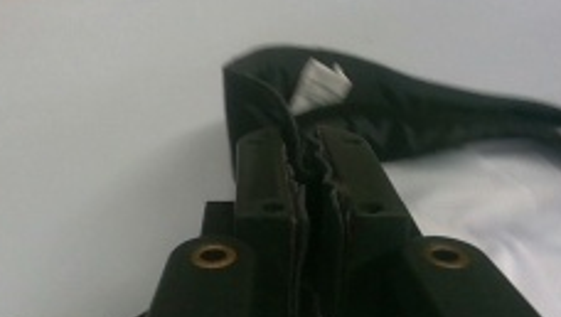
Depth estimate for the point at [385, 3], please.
34.1 cm
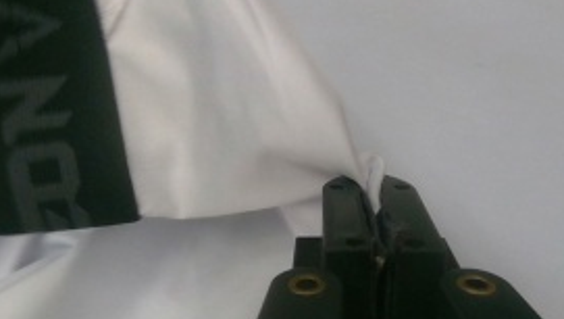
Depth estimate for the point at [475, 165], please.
18.8 cm
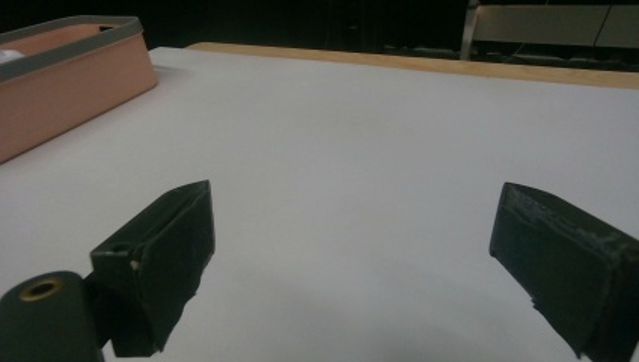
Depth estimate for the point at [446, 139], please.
29.1 cm
